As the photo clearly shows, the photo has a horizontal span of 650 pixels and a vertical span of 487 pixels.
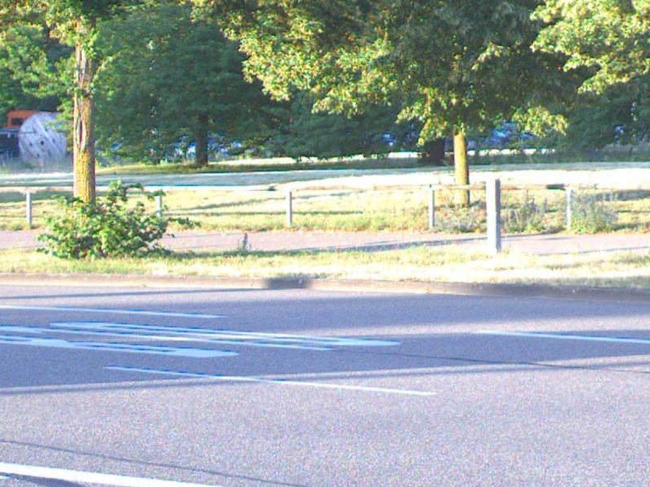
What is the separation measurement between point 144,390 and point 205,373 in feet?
5.12

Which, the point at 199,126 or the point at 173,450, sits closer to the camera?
the point at 173,450

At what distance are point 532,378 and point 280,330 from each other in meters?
4.98

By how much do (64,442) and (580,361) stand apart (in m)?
6.18

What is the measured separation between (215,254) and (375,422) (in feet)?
65.6

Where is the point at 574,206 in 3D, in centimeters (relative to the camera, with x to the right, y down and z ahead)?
(373, -54, 4179)

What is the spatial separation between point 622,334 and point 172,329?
11.9ft

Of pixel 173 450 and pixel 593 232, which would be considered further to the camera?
pixel 593 232

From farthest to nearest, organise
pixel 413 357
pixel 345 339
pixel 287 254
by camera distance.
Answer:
pixel 287 254 > pixel 345 339 > pixel 413 357

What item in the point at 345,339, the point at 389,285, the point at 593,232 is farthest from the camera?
the point at 593,232

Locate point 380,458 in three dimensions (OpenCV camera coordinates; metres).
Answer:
(0.26, 1.01, 13.24)

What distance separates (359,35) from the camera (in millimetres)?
35454

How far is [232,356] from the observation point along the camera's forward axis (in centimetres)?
1979

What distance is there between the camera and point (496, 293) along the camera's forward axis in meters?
27.7

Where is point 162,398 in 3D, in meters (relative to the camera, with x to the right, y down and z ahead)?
(-0.95, 0.90, 16.37)

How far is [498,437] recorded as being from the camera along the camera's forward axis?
14.3 metres

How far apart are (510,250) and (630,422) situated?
18.4 m

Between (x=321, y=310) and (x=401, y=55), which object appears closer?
(x=321, y=310)

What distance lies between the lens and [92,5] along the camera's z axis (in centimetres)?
3456

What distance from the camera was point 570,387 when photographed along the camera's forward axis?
17148mm

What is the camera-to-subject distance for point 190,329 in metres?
22.6

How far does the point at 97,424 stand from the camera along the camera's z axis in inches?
582

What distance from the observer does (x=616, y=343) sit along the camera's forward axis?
21.1m
